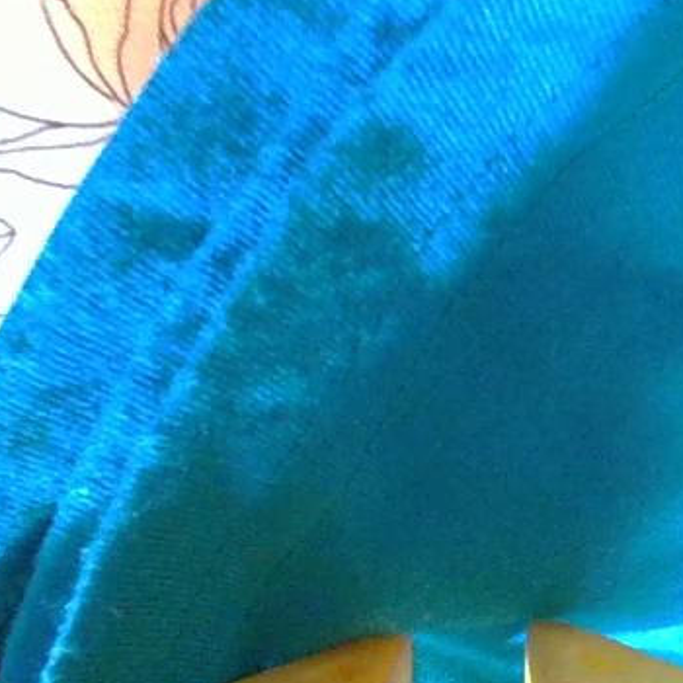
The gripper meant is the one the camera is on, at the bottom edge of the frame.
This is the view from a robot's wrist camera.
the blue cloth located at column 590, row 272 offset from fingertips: right 0 inches; up 2 inches; forward 0 inches
